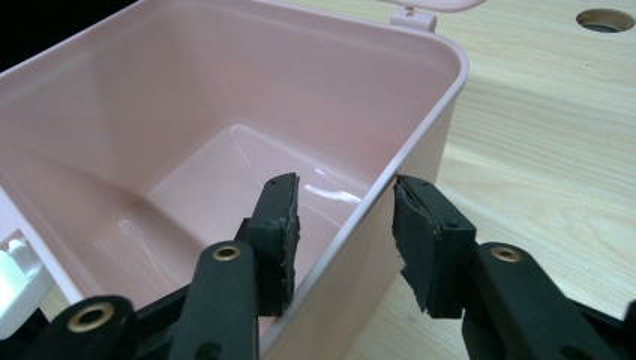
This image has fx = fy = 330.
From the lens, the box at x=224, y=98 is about 29.1 centimetres away.
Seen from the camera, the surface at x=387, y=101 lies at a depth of 19.8 centimetres.
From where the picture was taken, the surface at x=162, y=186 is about 27.3 centimetres away.
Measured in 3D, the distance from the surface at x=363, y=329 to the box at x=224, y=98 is 21.9 centimetres.
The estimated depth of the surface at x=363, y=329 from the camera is 19.0 centimetres.
